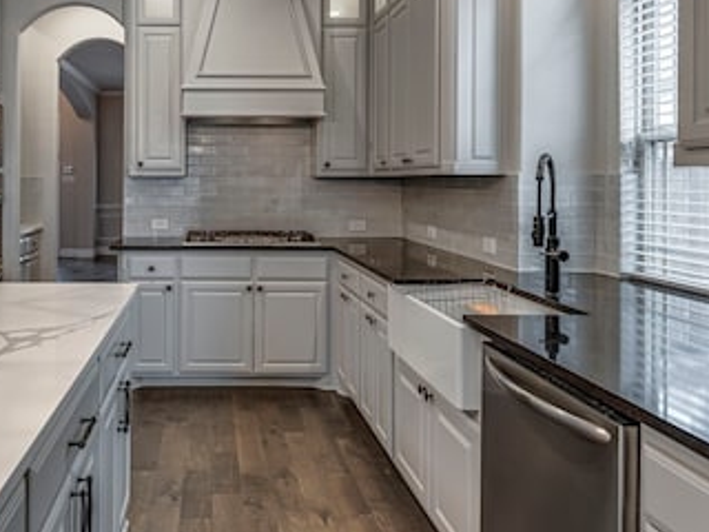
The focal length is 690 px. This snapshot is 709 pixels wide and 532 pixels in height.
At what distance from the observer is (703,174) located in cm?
250

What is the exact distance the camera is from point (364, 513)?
2.90 m

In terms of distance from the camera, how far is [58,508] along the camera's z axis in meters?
1.30

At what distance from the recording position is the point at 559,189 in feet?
10.1

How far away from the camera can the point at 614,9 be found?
9.62 ft

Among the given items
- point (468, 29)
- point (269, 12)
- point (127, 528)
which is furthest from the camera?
point (269, 12)

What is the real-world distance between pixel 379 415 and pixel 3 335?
2127mm

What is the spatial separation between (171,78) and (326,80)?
3.36 ft

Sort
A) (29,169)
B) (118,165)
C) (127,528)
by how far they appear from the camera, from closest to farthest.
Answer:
(127,528), (29,169), (118,165)

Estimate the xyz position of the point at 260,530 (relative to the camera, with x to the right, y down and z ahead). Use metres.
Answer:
(-0.37, 0.99, 2.68)

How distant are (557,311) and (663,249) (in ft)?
2.00

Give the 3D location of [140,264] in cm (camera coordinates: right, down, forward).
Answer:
(-132, 0, 408)

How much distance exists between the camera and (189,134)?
4.61 meters

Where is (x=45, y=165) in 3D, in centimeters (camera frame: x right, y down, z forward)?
(-303, -98, 626)

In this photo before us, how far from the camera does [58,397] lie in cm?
118

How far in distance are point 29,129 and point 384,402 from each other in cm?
451

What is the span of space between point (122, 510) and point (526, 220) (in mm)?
1983

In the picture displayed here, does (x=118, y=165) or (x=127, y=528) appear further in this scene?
(x=118, y=165)

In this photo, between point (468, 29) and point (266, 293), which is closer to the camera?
point (468, 29)

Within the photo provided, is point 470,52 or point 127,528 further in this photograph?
point 470,52

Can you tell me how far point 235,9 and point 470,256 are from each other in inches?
82.8

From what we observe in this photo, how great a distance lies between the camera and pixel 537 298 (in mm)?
2531

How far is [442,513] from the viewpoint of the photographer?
2520 mm
